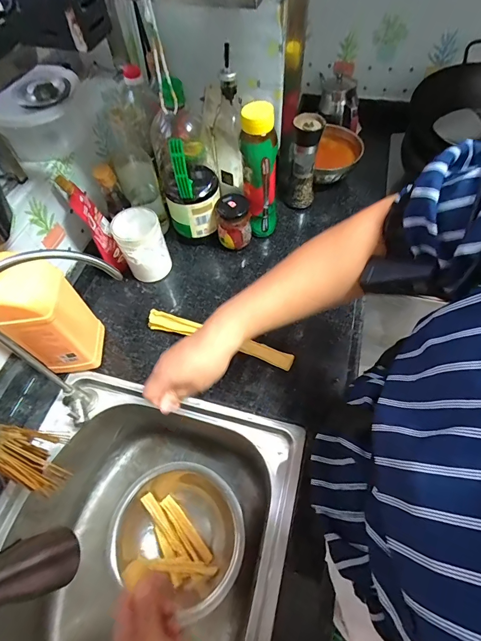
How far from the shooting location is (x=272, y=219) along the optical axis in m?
0.71

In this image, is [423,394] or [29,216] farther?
[29,216]

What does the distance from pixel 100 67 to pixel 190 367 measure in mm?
716

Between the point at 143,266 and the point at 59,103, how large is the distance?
27.5 cm

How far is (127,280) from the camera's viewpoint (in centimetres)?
69.9

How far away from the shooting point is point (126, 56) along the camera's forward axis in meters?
0.69

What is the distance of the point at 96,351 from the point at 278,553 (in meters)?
0.41

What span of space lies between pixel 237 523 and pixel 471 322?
527 millimetres

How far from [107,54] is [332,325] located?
2.326 feet

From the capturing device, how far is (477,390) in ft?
0.70

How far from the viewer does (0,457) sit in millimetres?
317

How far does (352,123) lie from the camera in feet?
2.73

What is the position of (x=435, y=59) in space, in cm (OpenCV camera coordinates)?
(46.5, -62.5, 81.7)

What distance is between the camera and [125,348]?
61.2 centimetres

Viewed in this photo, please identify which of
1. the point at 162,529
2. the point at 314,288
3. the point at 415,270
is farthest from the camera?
the point at 162,529

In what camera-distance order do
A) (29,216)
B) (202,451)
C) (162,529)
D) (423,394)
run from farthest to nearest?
1. (202,451)
2. (162,529)
3. (29,216)
4. (423,394)

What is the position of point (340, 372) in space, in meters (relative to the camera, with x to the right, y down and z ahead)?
(0.167, 0.087, 0.569)

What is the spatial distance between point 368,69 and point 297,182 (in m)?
0.41

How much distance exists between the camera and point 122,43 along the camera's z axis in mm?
674

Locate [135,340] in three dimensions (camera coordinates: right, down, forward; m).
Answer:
(-0.190, 0.036, 0.620)

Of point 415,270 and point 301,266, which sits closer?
point 415,270

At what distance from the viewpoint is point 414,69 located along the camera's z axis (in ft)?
2.76
